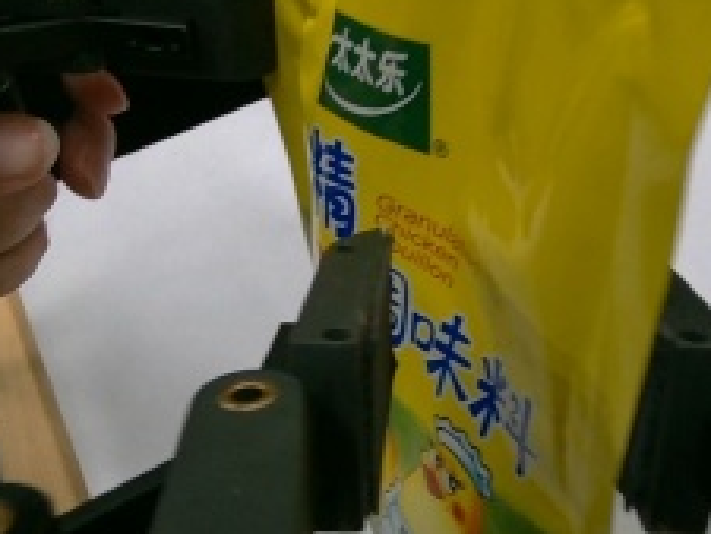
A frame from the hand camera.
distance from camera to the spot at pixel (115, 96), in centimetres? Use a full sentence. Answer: The spot at pixel (115, 96) sits 21.7 centimeters from the camera.
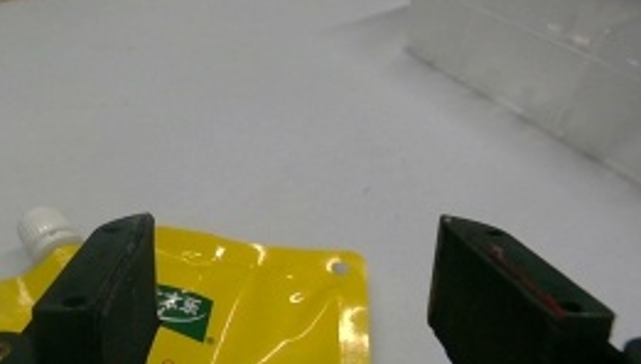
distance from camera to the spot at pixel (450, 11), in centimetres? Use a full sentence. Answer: The spot at pixel (450, 11) sits 35.9 centimeters from the camera.
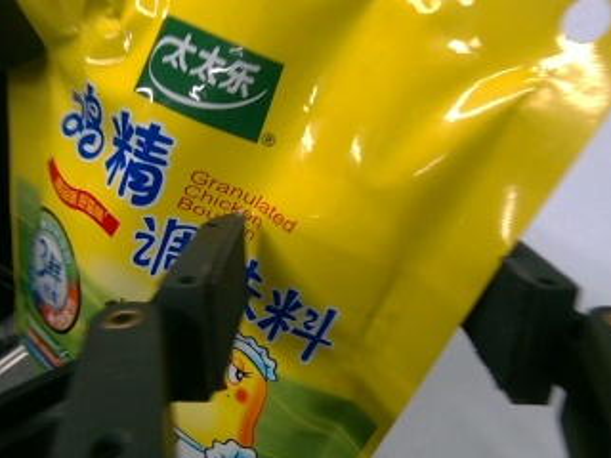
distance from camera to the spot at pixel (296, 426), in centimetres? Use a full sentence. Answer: The spot at pixel (296, 426) sits 11.8 centimeters from the camera.
